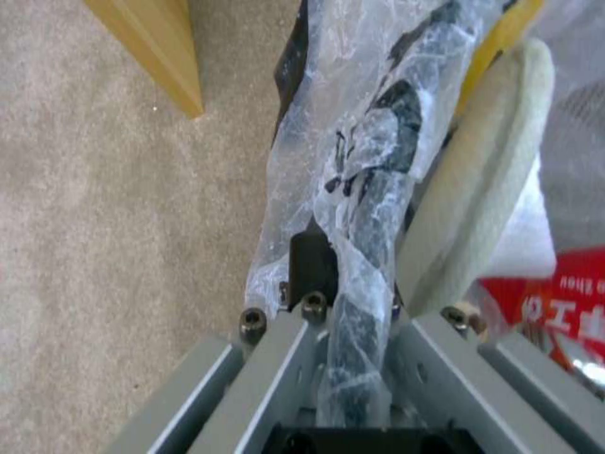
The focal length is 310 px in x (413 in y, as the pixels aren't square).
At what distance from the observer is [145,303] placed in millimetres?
458

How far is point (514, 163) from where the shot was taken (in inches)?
4.42

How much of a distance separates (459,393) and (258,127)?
1.405 ft

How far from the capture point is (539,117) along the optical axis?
11.2cm

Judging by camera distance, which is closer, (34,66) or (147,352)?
(147,352)

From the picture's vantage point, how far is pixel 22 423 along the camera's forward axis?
18.56 inches

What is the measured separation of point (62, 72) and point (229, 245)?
43.4 cm

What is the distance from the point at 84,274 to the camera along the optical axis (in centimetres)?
48.9

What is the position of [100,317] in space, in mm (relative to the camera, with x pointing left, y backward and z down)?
(312, -471, 103)

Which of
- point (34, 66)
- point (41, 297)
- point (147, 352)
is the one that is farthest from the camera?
point (34, 66)

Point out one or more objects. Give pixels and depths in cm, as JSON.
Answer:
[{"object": "white slipper", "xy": [485, 170], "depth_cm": 12.1}]

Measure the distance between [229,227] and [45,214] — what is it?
1.137ft

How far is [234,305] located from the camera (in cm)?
42.8

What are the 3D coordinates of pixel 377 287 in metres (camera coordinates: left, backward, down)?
(-0.024, -0.097, 0.014)

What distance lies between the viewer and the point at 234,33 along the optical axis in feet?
1.615

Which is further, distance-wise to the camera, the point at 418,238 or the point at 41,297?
the point at 41,297

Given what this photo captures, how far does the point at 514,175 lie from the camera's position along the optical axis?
0.112 metres

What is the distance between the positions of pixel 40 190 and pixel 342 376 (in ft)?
2.143
